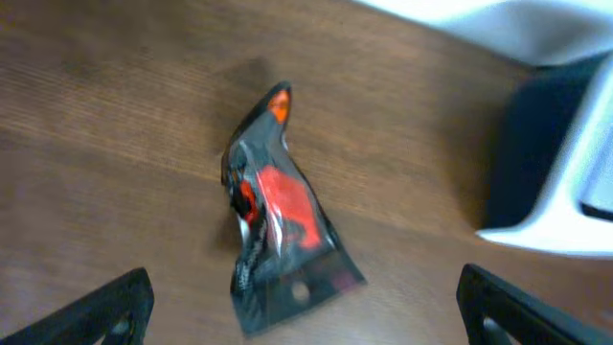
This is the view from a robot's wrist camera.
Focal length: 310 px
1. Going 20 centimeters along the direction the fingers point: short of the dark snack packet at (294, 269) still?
No
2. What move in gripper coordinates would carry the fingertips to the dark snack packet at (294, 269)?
0.7 centimeters to the left, 6.0 centimeters down and 7.0 centimeters forward
